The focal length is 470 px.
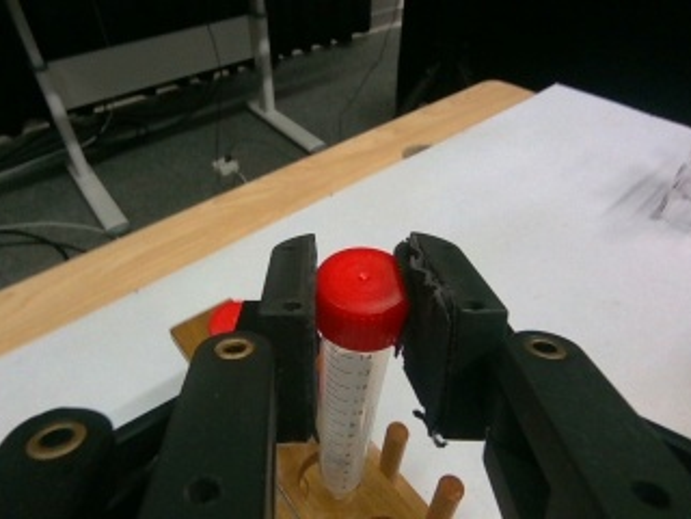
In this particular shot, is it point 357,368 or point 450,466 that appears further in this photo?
point 450,466

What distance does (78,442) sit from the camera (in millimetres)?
57

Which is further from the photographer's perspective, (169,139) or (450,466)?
(169,139)

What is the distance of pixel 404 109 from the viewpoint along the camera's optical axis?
63.59 inches

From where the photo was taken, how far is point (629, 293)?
36.6 centimetres

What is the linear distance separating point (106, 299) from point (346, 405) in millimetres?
327

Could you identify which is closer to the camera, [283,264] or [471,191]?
[283,264]

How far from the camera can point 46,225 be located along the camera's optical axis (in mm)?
1373

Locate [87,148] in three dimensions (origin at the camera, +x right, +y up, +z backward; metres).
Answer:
(-0.970, 0.418, -1.690)

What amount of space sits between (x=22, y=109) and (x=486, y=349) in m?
2.147

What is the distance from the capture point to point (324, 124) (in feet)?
5.963

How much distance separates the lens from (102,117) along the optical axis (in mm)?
1811

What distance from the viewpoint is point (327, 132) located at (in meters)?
1.768

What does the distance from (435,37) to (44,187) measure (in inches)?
54.12

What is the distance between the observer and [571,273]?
380 mm

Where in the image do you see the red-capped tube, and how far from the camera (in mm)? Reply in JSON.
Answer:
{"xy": [353, 368], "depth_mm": 95}

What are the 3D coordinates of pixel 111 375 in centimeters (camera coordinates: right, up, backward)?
(-15.4, -7.6, -29.7)

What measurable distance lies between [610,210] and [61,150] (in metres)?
1.820
